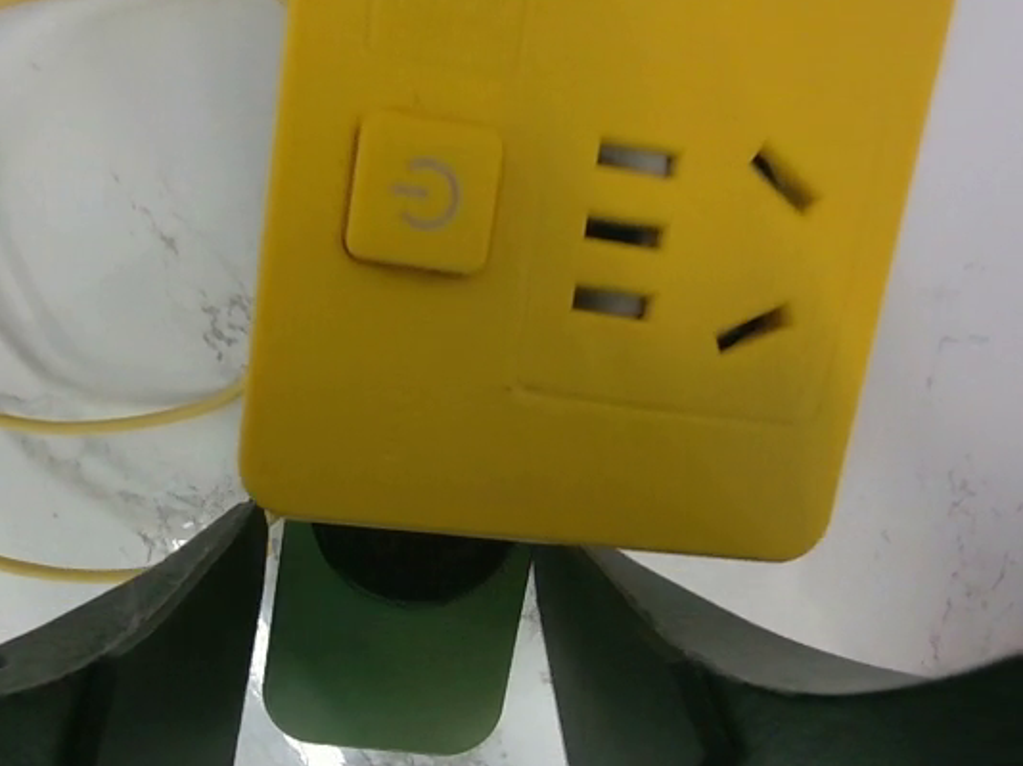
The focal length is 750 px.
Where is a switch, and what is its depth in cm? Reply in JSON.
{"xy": [424, 194], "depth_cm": 6.2}
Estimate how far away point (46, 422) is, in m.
0.162
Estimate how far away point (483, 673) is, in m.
0.139
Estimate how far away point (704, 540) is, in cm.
7.2
